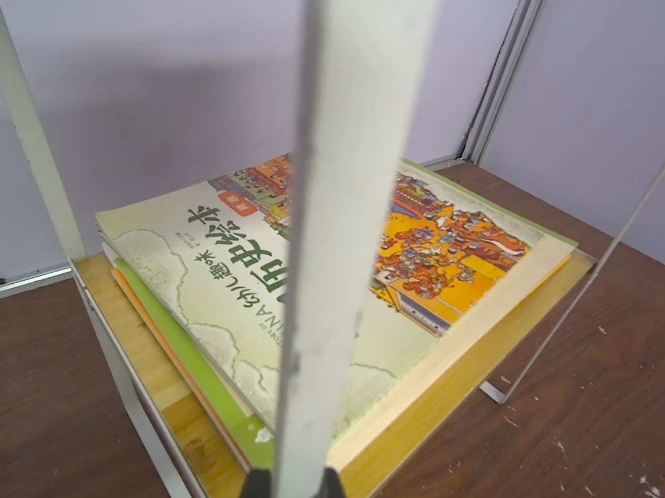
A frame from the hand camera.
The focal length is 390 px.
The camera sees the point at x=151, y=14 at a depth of 14.3 in.
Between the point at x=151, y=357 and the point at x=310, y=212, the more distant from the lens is the point at x=151, y=357.
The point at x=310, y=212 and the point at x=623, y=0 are 30.9 in apart.
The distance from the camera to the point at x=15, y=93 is 6.2 in.
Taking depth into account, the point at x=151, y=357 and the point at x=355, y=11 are 6.7 in apart.
